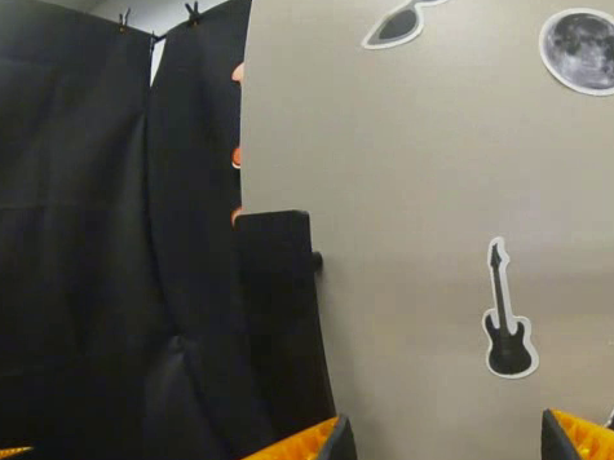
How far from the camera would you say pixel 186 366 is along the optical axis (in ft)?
2.28

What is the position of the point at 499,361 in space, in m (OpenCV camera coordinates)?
(0.077, 0.064, 0.152)

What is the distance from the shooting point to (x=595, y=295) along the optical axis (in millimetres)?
135

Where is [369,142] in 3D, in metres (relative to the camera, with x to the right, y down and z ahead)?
(0.026, -0.043, 0.177)

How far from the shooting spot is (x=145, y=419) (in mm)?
699

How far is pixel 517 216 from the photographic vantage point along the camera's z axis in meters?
0.15

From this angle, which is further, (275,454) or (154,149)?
(154,149)

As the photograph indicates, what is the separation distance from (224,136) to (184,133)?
126mm

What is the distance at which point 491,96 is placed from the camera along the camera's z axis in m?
0.15

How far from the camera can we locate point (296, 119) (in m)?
0.19

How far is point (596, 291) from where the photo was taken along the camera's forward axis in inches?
5.32

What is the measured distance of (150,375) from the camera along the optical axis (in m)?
0.71

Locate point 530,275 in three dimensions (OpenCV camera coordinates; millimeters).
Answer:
(89, 22, 148)

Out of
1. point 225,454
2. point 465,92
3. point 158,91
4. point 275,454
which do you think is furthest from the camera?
point 158,91

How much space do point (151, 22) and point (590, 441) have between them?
4.956 ft

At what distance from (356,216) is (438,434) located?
0.12 metres

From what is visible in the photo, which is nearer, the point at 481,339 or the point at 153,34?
the point at 481,339

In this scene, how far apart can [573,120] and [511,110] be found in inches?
1.08

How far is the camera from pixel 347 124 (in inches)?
7.16

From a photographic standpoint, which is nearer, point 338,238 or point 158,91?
point 338,238

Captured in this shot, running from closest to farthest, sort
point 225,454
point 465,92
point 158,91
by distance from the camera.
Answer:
point 465,92
point 225,454
point 158,91

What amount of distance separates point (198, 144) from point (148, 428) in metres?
0.68

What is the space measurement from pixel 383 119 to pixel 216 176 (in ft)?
2.44
